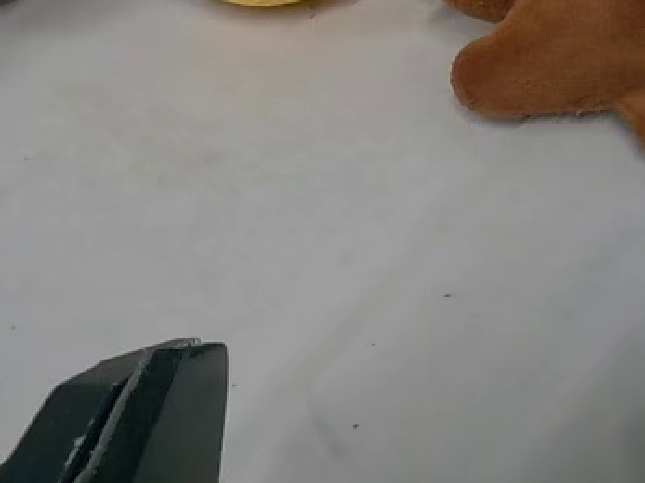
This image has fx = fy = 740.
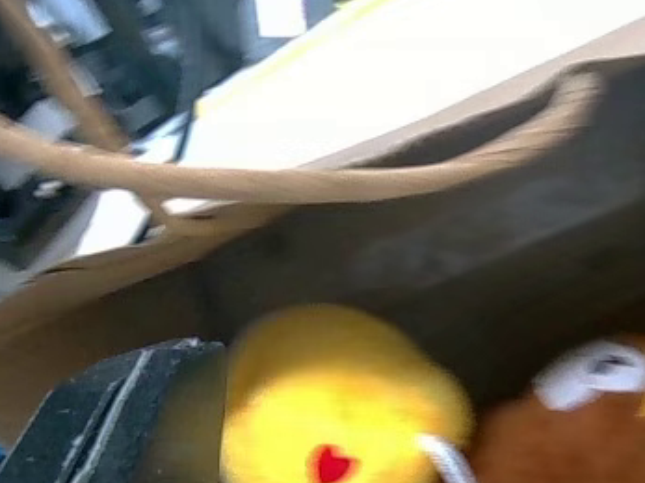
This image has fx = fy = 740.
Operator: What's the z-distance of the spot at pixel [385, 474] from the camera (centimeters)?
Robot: Approximately 19 cm.
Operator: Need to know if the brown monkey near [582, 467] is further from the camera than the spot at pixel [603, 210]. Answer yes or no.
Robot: No.
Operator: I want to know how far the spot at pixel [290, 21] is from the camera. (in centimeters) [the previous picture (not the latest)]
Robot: Approximately 24 cm.
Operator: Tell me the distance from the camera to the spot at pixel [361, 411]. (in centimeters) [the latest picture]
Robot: Approximately 19 cm.
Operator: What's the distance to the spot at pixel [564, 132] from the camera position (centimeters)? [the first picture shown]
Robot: Approximately 19 cm.
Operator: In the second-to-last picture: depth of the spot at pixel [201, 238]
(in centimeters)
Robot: Approximately 20 cm.
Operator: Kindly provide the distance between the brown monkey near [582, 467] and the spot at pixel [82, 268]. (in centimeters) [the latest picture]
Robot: Approximately 13 cm.
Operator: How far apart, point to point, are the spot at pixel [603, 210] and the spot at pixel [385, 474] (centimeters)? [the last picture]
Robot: Approximately 11 cm.
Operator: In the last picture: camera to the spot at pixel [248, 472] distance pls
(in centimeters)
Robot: Approximately 19 cm.
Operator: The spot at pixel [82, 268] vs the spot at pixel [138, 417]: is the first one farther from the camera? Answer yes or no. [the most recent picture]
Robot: Yes.
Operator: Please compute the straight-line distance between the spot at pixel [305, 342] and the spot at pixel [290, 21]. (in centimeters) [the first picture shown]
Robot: Approximately 12 cm.
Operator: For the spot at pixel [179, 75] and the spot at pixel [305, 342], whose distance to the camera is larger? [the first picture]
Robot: The spot at pixel [179, 75].
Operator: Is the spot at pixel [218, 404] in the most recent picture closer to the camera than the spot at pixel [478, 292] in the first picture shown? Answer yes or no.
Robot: Yes.
